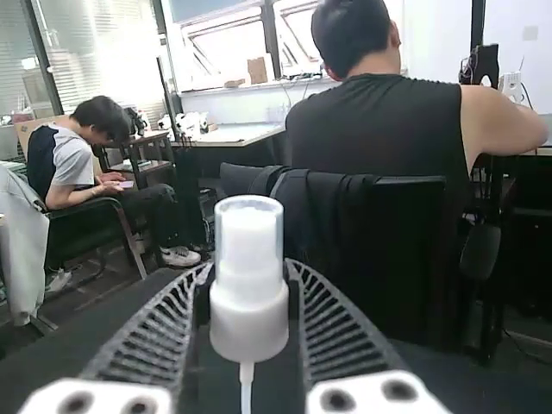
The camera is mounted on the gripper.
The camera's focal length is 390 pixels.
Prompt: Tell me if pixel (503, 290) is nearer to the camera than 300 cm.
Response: yes

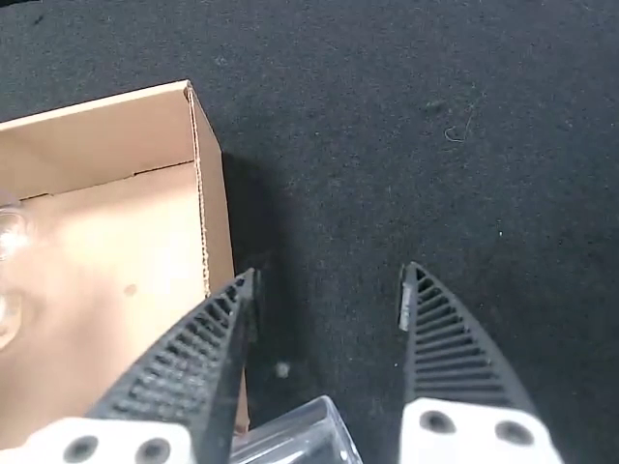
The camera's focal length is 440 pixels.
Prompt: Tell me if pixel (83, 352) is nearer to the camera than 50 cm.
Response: yes

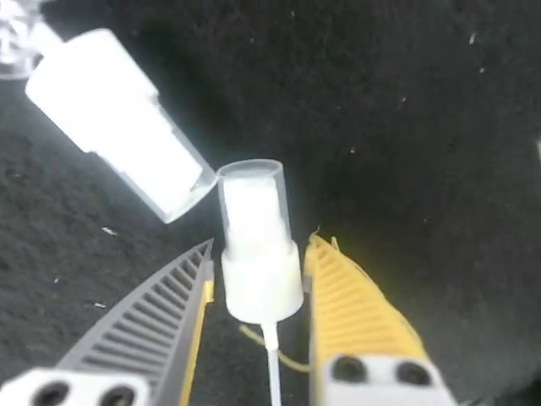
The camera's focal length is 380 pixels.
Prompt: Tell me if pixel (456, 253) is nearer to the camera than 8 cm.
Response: no

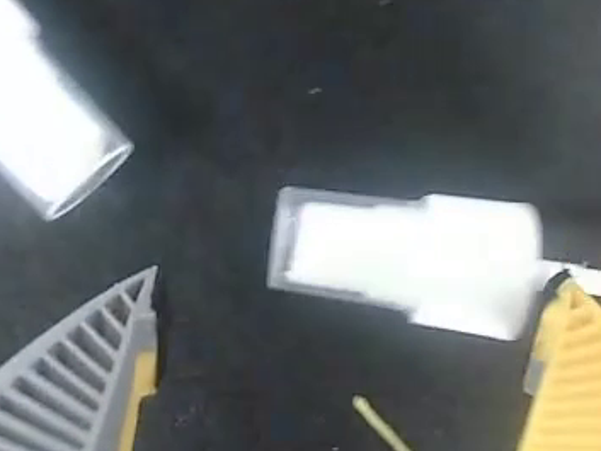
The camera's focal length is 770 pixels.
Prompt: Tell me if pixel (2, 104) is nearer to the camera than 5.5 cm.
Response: no

